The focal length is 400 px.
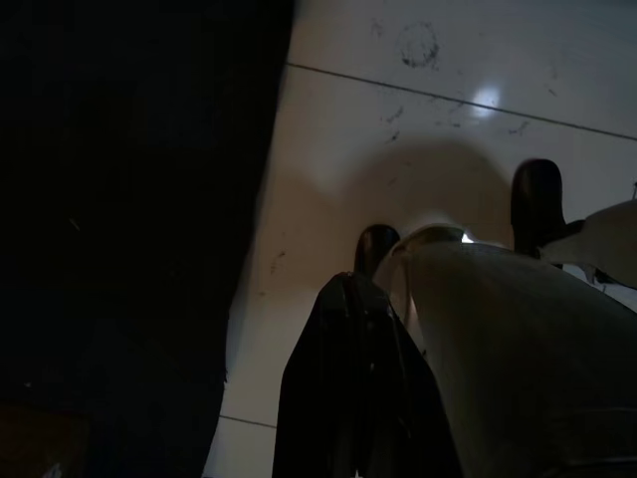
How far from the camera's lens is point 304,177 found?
570 millimetres

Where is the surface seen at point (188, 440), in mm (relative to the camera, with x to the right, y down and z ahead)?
(-197, 303, 596)

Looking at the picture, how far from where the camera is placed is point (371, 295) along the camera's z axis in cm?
8.6

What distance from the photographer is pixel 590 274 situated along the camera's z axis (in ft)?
1.553

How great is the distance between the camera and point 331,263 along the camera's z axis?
0.592 metres

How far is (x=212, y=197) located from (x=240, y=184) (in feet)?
0.140

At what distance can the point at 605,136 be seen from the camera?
22.41 inches

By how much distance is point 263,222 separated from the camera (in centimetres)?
57.1

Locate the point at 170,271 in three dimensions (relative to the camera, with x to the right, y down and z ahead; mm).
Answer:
(-209, 44, 561)

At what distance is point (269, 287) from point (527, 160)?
424mm

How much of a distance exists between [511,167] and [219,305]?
0.475m

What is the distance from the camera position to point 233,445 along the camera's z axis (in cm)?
61.2

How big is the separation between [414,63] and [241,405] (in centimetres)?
56.6

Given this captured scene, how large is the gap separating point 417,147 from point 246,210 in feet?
0.875

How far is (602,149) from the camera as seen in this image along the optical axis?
572 millimetres

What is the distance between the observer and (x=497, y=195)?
595 millimetres

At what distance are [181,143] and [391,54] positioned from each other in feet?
1.049

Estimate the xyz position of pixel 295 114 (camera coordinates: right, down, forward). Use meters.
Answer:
(-0.032, -0.177, 0.554)
